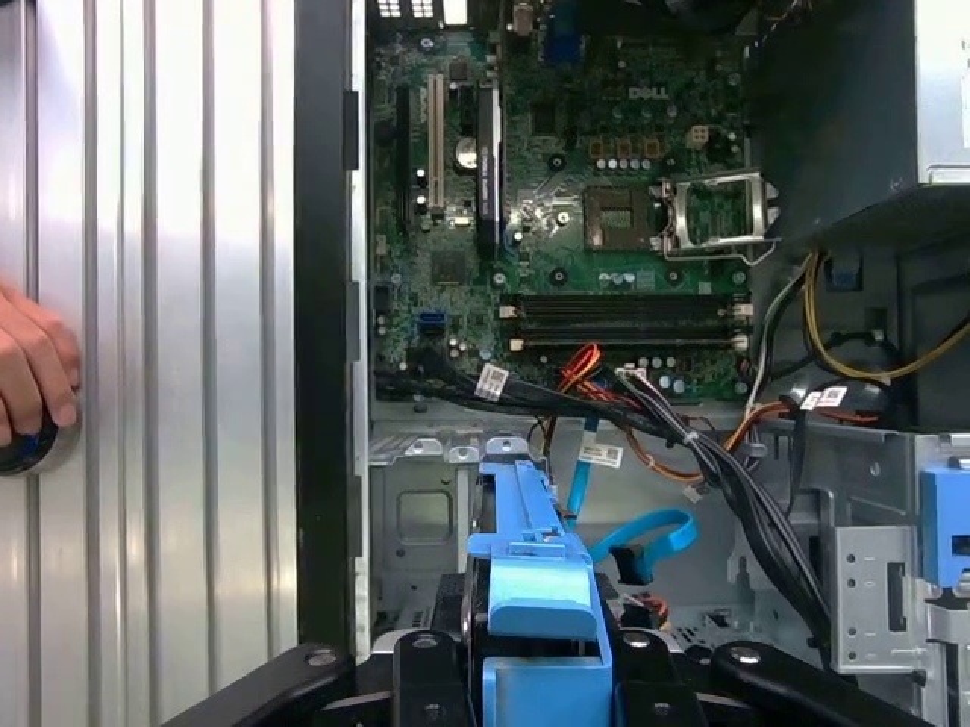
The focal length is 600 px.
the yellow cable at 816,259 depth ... 38.0 cm
